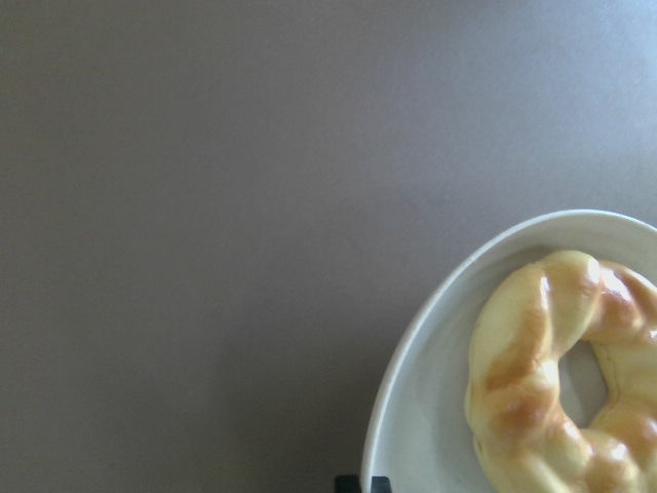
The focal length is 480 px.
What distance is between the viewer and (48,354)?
15.0 centimetres

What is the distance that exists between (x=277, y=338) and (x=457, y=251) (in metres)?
0.086

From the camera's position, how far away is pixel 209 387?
0.166 m

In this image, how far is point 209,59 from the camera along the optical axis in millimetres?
176

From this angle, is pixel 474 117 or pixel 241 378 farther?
pixel 474 117

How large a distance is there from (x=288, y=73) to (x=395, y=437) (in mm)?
144

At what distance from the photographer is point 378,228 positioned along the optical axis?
193 mm

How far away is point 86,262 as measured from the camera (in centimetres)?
15.6

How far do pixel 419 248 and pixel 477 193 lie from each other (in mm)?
39

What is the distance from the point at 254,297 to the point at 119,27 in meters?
0.106

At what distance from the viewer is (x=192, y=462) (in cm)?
16.2

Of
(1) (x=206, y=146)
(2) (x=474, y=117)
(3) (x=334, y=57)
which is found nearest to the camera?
(1) (x=206, y=146)

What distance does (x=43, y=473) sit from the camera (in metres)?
0.147

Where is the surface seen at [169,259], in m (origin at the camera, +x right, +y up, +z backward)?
(-0.055, -0.003, -0.165)

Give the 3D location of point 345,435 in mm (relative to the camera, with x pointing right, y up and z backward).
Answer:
(6, -71, -180)

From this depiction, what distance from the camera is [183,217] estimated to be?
0.551ft

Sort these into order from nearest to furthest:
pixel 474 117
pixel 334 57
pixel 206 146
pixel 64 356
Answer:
pixel 64 356, pixel 206 146, pixel 334 57, pixel 474 117

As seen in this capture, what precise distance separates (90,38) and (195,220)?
7.1cm

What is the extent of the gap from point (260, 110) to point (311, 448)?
0.127 meters

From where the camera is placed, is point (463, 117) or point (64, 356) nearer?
point (64, 356)

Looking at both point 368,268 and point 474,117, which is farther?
point 474,117

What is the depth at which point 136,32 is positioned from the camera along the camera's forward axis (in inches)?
6.61

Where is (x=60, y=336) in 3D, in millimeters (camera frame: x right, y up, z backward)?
(-85, -28, -152)
